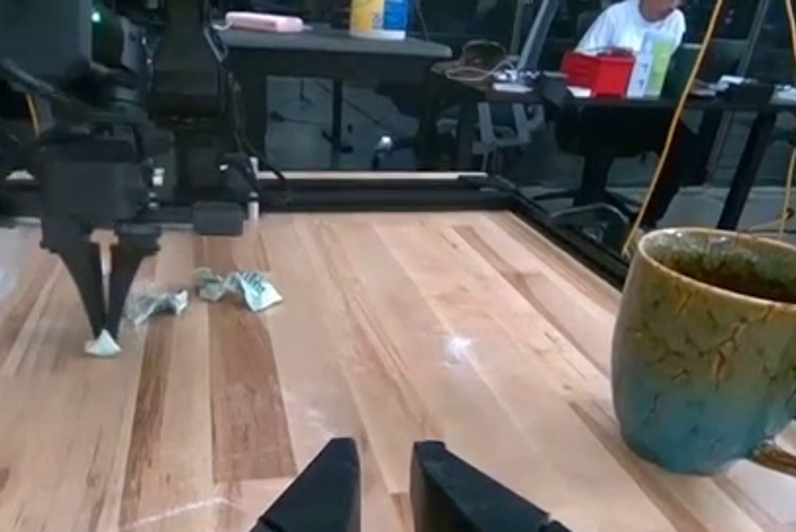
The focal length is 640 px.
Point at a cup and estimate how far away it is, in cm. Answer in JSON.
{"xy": [738, 311], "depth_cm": 28.0}
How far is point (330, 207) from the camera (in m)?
0.73
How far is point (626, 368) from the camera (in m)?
0.34
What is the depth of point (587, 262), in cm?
62.3
